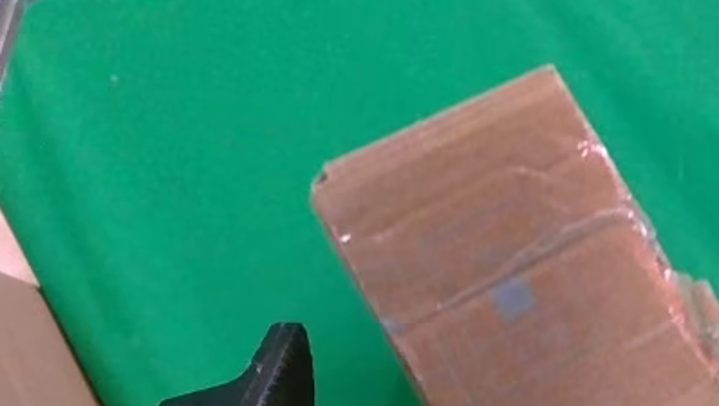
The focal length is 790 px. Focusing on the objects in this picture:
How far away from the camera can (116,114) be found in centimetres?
38.3

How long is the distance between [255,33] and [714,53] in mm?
219

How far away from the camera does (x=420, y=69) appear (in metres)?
0.379

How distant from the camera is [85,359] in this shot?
0.350 m

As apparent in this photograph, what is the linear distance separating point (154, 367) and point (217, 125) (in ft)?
0.364

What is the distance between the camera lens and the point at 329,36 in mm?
386

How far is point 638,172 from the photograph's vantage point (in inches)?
14.18

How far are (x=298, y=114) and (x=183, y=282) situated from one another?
9.1cm

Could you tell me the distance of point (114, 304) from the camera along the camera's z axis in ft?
1.176

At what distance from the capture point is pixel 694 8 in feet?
1.247

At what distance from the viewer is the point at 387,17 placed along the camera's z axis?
0.387 metres

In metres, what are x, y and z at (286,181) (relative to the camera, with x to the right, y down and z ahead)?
(-0.031, -0.009, 0.370)

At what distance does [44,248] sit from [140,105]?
7.5 cm

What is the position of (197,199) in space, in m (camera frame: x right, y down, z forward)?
(-0.069, 0.000, 0.371)

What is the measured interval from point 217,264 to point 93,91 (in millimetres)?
97

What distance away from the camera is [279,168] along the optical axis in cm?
37.1

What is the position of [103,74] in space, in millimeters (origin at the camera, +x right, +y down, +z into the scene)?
(-111, -55, 388)

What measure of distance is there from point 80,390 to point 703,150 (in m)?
0.295
